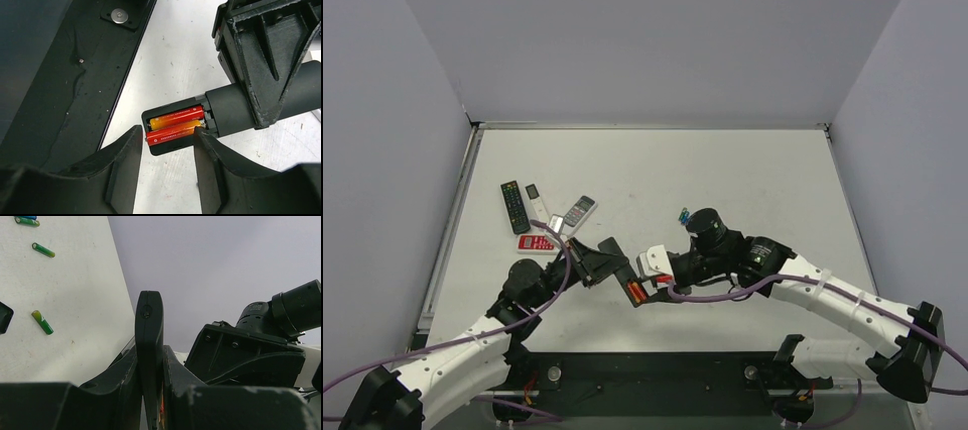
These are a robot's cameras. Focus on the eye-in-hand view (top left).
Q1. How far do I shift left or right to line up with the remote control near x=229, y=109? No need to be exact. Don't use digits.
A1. right: five centimetres

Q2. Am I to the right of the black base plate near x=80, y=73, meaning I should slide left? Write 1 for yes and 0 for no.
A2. 1

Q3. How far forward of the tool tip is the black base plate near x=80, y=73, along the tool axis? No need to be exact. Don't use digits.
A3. nineteen centimetres

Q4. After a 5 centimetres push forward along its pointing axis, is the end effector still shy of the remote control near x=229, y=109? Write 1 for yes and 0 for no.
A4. 0

